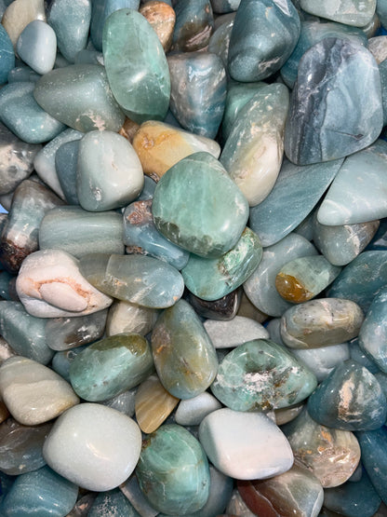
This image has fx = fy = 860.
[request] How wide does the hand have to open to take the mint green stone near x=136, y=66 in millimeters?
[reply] about 17 mm
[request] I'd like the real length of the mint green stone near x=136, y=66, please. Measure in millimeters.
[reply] about 32 mm
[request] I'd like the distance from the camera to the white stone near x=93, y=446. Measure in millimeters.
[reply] about 227 mm
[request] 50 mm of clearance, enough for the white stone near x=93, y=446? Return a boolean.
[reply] true
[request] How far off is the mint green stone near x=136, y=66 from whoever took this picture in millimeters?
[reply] about 239 mm
